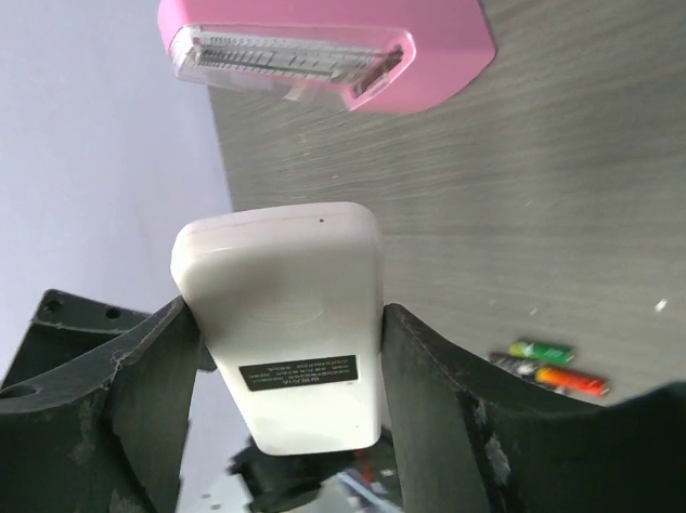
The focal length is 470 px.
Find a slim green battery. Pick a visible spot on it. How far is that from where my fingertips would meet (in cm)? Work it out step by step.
Where the fingertips would meet: at (290, 310), depth ~ 14.9 cm
Slim green battery: at (555, 353), depth ~ 31.9 cm
Forward = object depth - fingertip depth = 31.9 - 14.9 = 17.0 cm
Right of the fingertips ~ 17.8 cm
Down from the fingertips ~ 4.9 cm
Straight-line distance = sqrt(forward**2 + right**2 + down**2) = sqrt(17.0**2 + 17.8**2 + 4.9**2) = 25.1 cm
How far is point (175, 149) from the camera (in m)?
0.75
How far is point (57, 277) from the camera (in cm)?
68.4
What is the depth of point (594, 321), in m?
0.30
